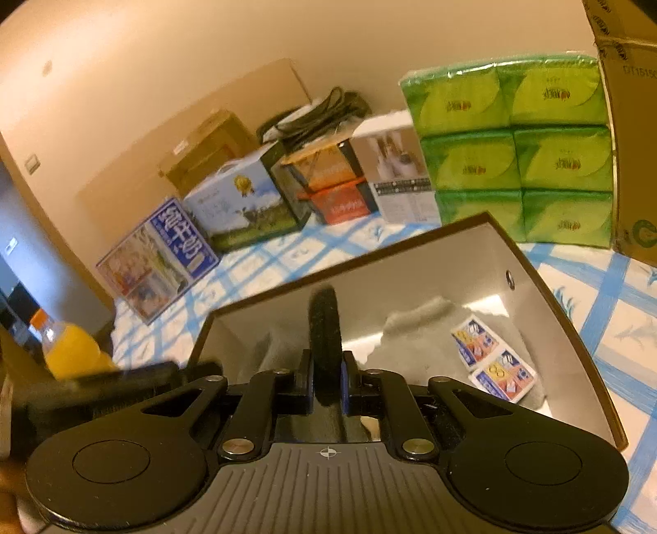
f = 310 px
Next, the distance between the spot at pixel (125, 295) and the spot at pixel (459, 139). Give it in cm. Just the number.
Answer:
81.1
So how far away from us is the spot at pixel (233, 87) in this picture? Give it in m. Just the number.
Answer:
1.316
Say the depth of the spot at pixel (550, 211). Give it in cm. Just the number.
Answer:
31.6
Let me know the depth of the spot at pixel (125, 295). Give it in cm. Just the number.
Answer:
68.1
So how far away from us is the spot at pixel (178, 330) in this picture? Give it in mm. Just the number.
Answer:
632
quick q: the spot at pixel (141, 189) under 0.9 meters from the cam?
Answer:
no
